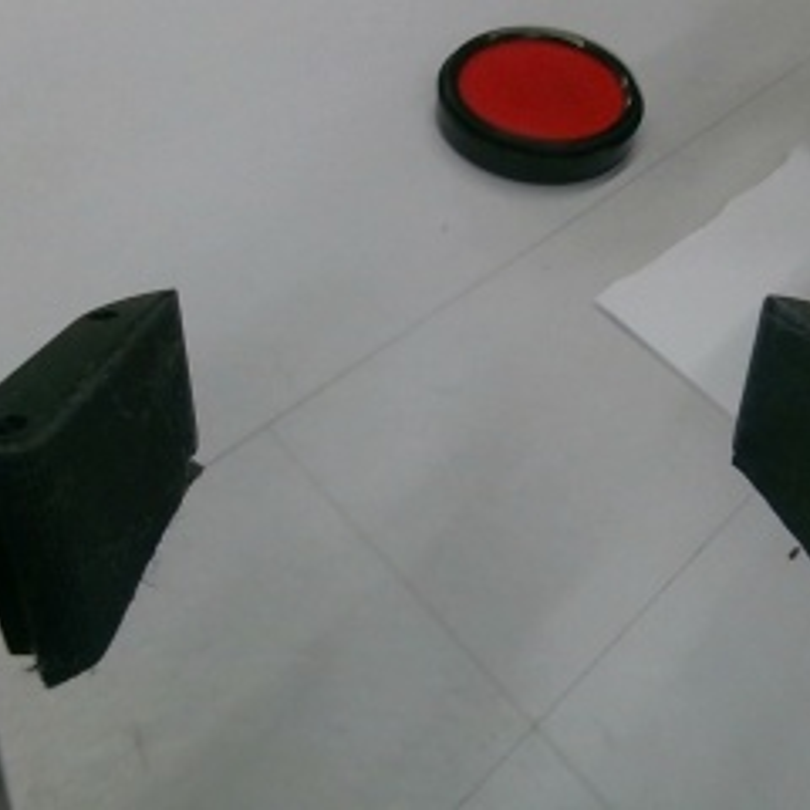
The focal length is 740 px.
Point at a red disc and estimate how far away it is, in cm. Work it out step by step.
Location: (541, 89)
Edges: (460, 89), (622, 89)
Span in pixels = 622 - 460 = 162 px
True span ~ 5.5 cm
Depth = focal length * true span / span in pixels = 740 * 5.5 / 162 = 25.1 cm
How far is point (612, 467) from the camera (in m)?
0.182
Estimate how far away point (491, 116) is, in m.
0.234
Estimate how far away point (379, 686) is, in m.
0.152
